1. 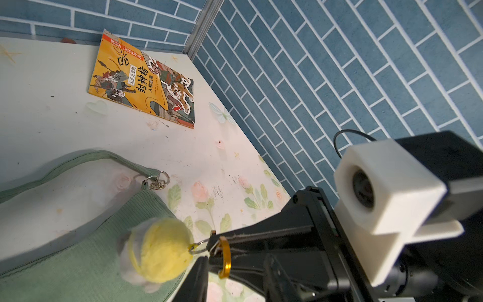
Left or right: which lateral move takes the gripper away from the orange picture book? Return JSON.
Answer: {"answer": "right"}
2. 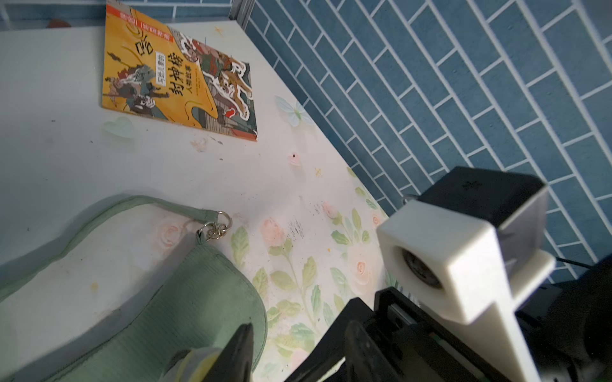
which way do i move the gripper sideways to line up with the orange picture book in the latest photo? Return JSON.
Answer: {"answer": "left"}
